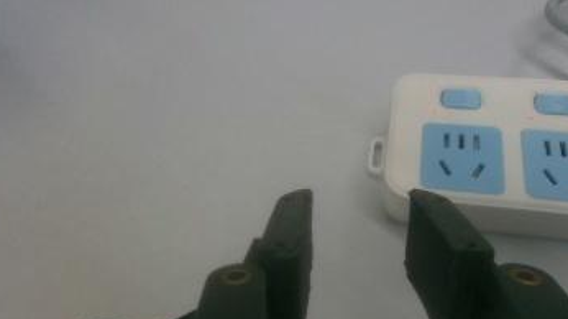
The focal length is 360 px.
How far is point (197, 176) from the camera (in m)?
0.195
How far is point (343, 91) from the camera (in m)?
0.214
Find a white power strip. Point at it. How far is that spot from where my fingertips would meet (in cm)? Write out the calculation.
Where the fingertips would meet: at (357, 221), depth: about 11.2 cm
White power strip: at (549, 153), depth: about 15.0 cm
Forward = object depth - fingertip depth = 15.0 - 11.2 = 3.8 cm
Right of the fingertips: about 8.5 cm
Down from the fingertips: about -2.6 cm
Distance = sqrt(forward^2 + right^2 + down^2) = sqrt(3.8^2 + 8.5^2 + (-2.6)^2) = 9.7 cm
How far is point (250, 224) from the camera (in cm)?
18.0
